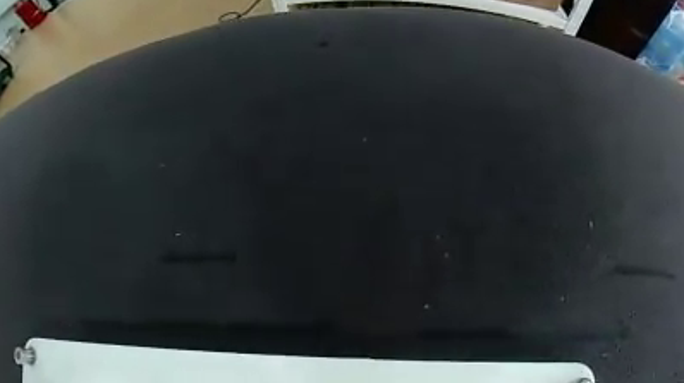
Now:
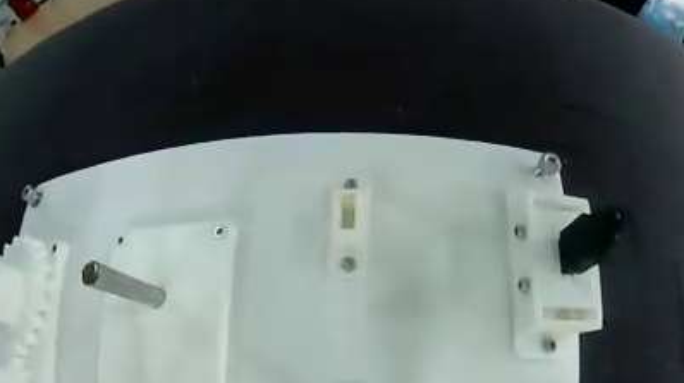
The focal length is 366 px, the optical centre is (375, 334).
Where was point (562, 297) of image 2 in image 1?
out of view
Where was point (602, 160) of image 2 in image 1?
[641, 342]
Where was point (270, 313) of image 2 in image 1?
out of view
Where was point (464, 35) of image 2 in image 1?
[505, 165]
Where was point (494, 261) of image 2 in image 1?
out of view
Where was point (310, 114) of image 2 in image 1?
[318, 311]
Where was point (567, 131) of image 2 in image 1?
[611, 311]
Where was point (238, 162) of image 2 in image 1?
out of view
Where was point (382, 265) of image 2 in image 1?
out of view
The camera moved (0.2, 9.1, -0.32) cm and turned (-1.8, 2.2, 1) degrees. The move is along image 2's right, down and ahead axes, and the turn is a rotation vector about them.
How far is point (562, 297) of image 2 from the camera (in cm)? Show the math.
Same point in image 1: out of view, so can't triangulate
Depth by eye ≈ 11.4 cm
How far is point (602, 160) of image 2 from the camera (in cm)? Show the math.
Same point in image 1: (641, 342)
Lens distortion: too large to triangulate
Depth by eye ≈ 15.2 cm
